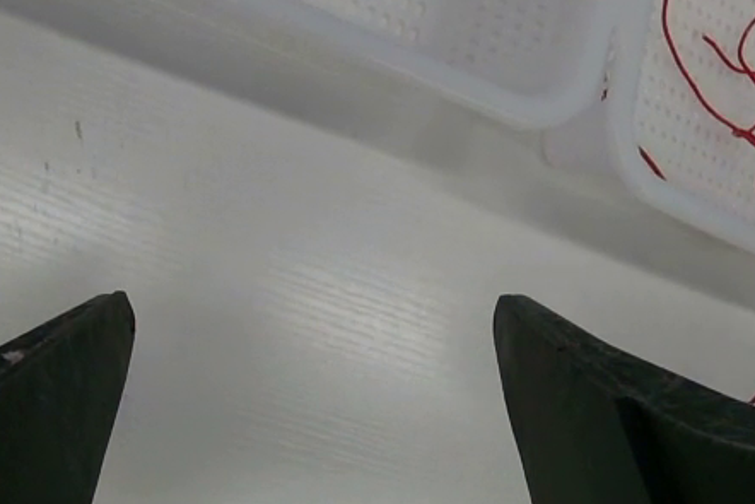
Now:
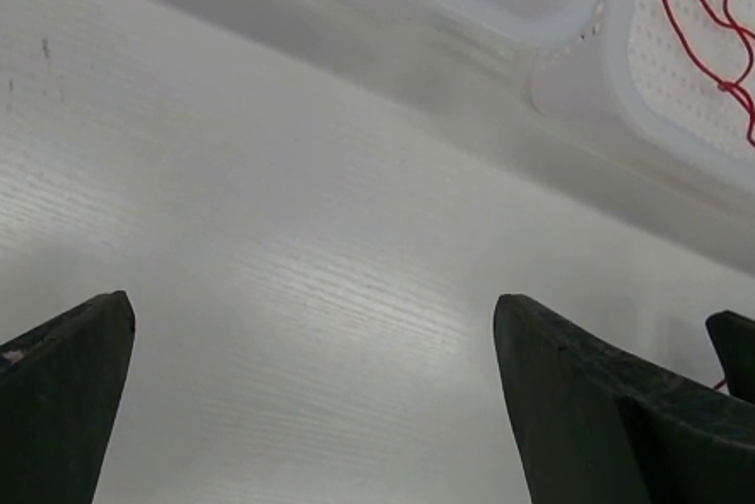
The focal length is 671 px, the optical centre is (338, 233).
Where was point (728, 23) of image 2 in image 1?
[742, 69]
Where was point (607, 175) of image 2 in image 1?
[622, 225]
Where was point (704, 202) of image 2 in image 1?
[722, 247]
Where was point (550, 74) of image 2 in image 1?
[561, 136]
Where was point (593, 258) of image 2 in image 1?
[609, 308]
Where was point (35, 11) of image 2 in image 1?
[67, 94]
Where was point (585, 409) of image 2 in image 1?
on the gripper
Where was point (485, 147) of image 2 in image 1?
[500, 203]
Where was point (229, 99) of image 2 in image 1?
[250, 169]
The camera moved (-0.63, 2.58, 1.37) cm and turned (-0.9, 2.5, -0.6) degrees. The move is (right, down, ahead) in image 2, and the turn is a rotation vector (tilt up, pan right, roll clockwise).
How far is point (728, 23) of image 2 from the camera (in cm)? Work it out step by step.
Same point in image 1: (742, 69)
Lens distortion: small
Corrected for the turn = (742, 69) rotated by (0.9, -2.5, 0.6) degrees = (706, 66)
Shift in y = 66 - 23 = 43 px
Pixels from centre = 66 - 233 = -167 px
Depth = (focal length · move down - pixels from centre · move ahead) / shift = (671 · 2.58 - (-167) · 1.37) / 43 = (1731.18 - (-228.79)) / 43 = 1959.97 / 43 = 45.6 cm
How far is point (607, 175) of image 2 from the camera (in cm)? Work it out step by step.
Same point in image 1: (622, 225)
Lens distortion: small
Corrected for the turn = (622, 225) rotated by (0.9, -2.5, 0.6) degrees = (588, 217)
Shift in y = 217 - 175 = 42 px
Pixels from centre = 217 - 233 = -16 px
Depth = (focal length · move down - pixels from centre · move ahead) / shift = (671 · 2.58 - (-16) · 1.37) / 42 = (1731.18 - (-21.92)) / 42 = 1753.1 / 42 = 41.7 cm
